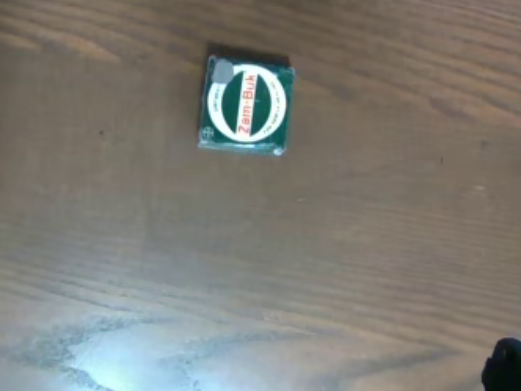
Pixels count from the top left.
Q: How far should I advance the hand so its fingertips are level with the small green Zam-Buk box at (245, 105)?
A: approx. 281 mm
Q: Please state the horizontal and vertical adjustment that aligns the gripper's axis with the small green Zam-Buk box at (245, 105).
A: right 7 mm and down 34 mm
